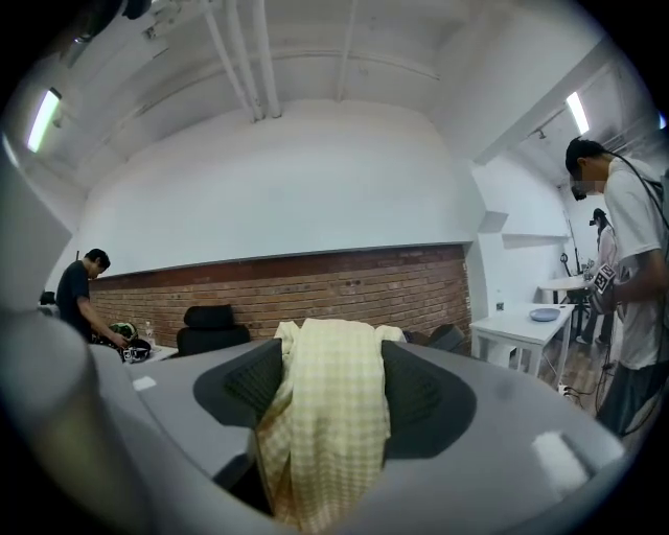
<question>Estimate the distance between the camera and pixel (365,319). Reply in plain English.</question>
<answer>The depth at pixel (365,319) is 112.0 centimetres.</answer>
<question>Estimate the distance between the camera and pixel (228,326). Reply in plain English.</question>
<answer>The depth at pixel (228,326) is 93.2 centimetres.</answer>
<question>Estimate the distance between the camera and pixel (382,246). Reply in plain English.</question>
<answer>The depth at pixel (382,246) is 106.6 centimetres.</answer>
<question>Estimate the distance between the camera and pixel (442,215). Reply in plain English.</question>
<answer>The depth at pixel (442,215) is 113.7 centimetres.</answer>
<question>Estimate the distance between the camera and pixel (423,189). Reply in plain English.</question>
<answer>The depth at pixel (423,189) is 114.6 centimetres.</answer>
